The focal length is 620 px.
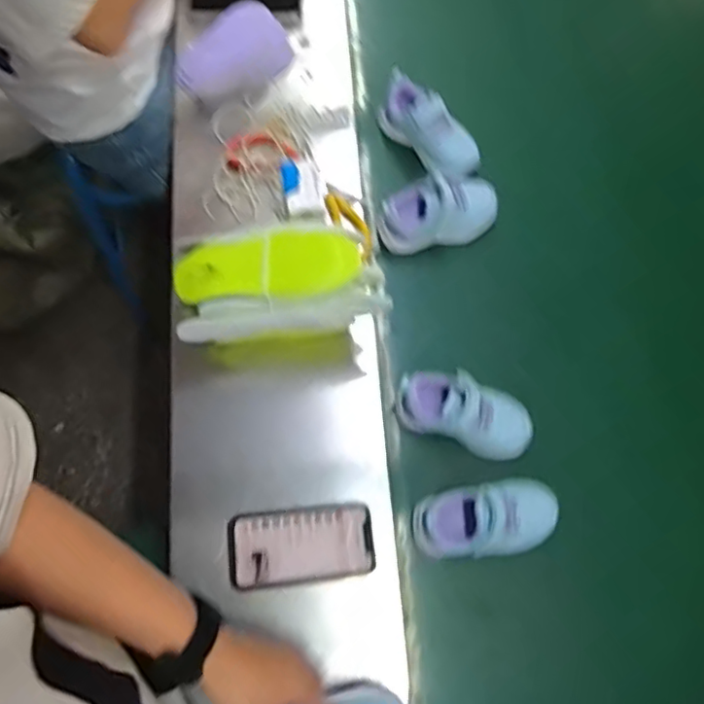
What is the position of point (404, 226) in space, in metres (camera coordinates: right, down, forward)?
(0.065, -0.158, 0.778)

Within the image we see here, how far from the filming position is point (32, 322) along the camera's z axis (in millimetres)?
1431

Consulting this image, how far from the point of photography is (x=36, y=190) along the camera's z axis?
134.4 centimetres

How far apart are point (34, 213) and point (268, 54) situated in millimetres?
793

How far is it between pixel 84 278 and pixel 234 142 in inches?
30.65

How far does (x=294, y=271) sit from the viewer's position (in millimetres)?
605

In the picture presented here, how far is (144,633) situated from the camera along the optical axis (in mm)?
435

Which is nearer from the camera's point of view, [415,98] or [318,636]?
[415,98]

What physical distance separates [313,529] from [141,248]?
956 millimetres

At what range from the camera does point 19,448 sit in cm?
34.8

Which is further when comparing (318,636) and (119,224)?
(119,224)

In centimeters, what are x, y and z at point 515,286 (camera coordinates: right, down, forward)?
(22.1, -8.9, 83.6)

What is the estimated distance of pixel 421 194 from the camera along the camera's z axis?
77.2 centimetres

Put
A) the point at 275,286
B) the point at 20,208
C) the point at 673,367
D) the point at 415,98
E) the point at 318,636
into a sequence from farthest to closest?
the point at 20,208 → the point at 318,636 → the point at 415,98 → the point at 673,367 → the point at 275,286

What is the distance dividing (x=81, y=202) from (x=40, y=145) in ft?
0.486

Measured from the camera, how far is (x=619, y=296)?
761mm

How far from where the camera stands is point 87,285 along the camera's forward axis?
142.9cm

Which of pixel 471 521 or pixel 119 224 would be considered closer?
pixel 471 521

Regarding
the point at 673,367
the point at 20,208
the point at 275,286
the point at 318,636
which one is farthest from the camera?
the point at 20,208

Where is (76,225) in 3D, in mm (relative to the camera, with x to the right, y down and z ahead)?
(-606, -279, 1362)

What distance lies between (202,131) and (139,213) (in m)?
0.572

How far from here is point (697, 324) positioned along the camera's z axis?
0.688 meters

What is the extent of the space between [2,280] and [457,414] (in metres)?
1.161
